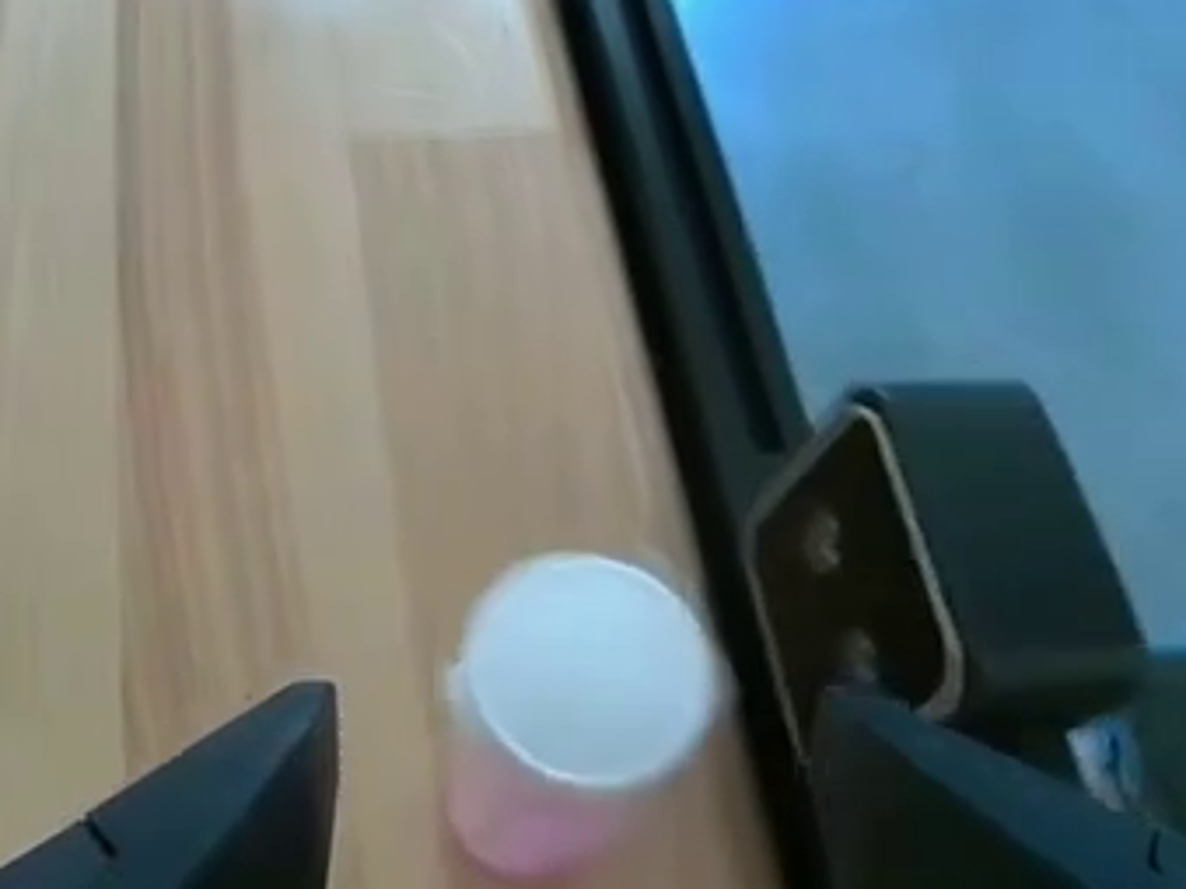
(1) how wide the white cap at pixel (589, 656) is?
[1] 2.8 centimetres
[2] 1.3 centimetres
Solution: 1
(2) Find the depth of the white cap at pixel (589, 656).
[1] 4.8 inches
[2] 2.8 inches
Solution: 1
